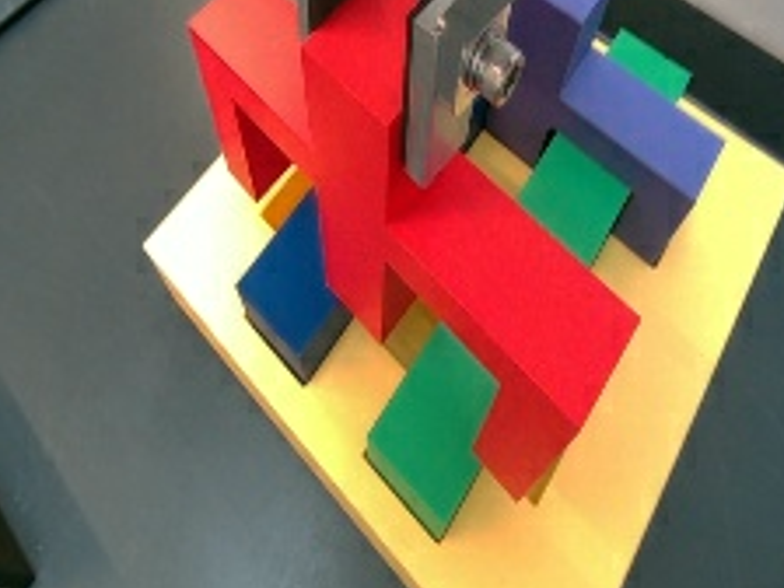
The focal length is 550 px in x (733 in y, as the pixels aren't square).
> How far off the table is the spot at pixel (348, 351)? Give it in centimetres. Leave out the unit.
5.3
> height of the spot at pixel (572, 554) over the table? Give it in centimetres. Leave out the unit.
5.4
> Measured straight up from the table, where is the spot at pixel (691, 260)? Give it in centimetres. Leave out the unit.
5.4
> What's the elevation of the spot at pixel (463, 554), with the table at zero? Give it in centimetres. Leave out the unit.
5.4
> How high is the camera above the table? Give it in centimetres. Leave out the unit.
28.7
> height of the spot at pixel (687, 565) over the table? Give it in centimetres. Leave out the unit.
0.0
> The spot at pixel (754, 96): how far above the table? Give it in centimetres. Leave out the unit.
1.7
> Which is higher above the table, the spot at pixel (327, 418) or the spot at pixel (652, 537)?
spot at pixel (327, 418)
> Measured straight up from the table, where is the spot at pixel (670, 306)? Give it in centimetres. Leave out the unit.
5.4
